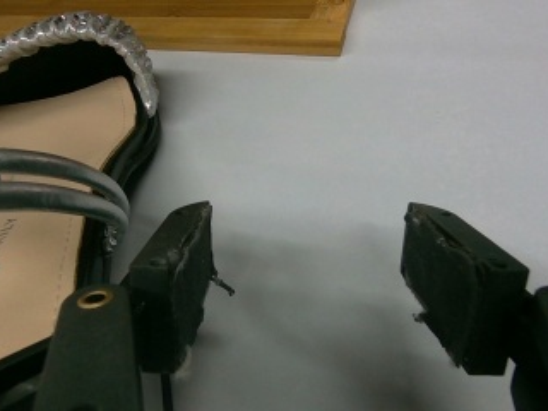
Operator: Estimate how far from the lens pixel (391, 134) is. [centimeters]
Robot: 16.3 cm
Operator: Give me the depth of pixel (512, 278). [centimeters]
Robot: 6.6 cm
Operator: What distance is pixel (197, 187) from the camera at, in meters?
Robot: 0.161 m
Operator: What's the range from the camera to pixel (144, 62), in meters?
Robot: 0.174 m
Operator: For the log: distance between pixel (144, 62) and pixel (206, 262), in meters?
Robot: 0.124 m
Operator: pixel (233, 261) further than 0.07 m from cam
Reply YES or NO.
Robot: YES
